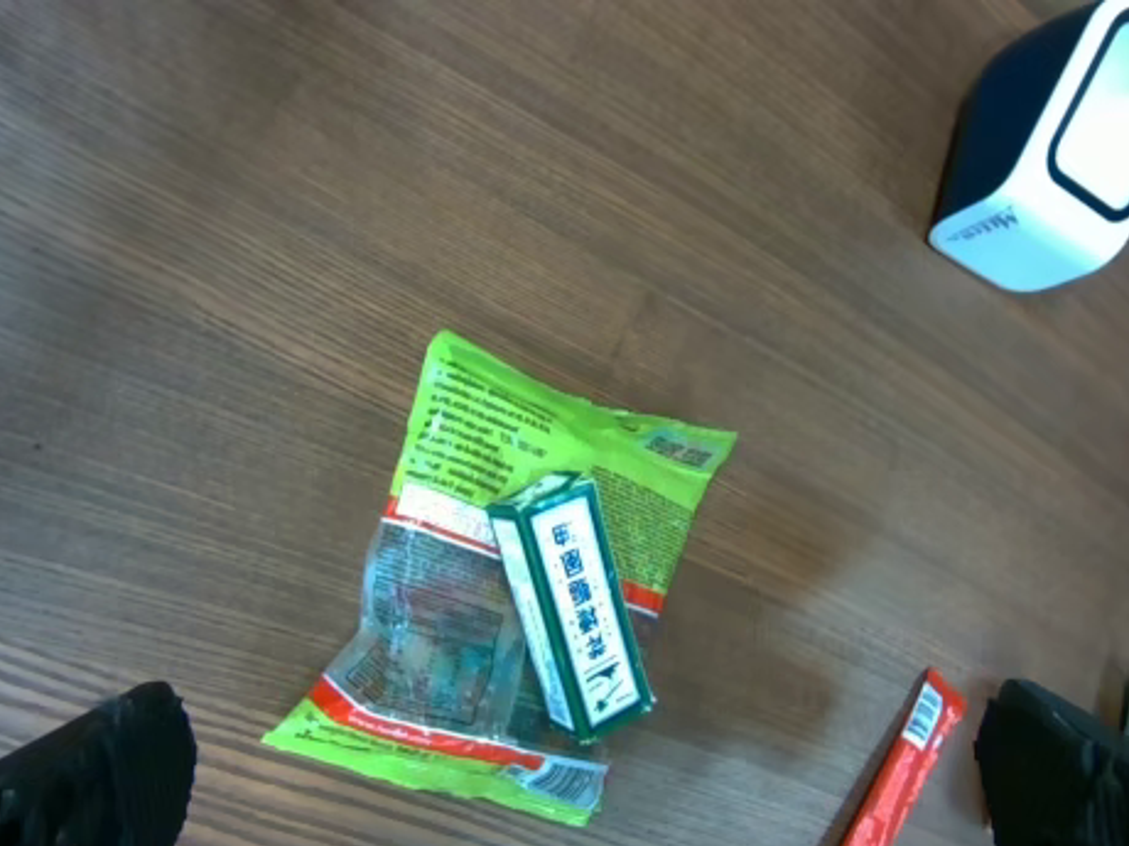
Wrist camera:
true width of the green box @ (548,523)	4 centimeters.
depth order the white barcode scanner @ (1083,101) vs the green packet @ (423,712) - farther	The white barcode scanner.
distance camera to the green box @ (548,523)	28 centimeters.
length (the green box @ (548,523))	10 centimeters.
